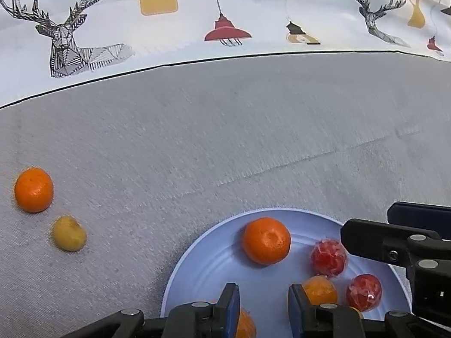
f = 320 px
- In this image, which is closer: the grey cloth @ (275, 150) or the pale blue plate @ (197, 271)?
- the pale blue plate
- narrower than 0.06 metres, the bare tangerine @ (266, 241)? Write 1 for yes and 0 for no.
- 1
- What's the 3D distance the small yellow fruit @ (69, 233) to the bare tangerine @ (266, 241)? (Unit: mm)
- about 157 millimetres
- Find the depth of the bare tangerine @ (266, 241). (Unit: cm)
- about 24.9 centimetres
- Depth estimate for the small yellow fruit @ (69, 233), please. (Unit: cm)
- about 21.5 centimetres
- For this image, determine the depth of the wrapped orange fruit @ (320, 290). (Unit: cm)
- about 23.0 centimetres
